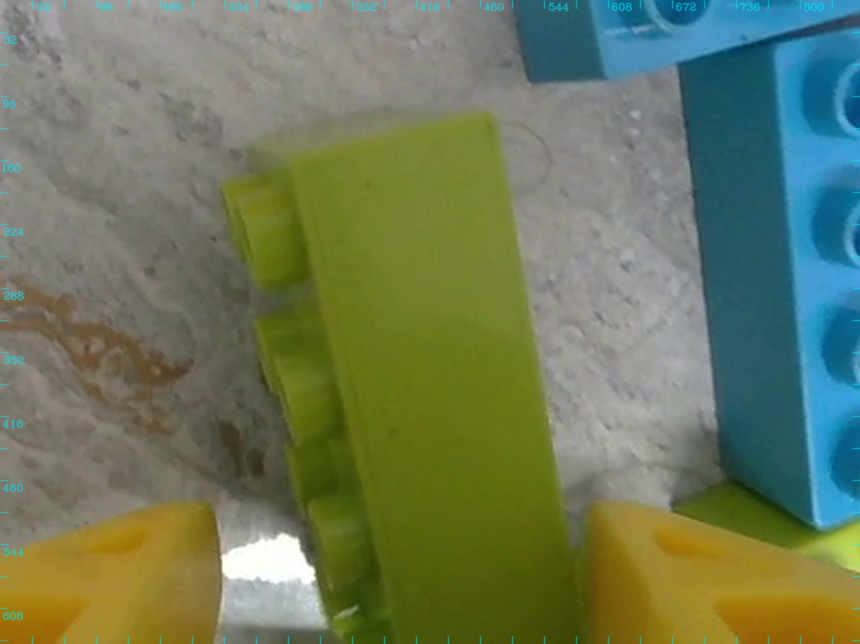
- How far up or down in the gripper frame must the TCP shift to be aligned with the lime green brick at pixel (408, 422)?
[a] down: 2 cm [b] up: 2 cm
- b
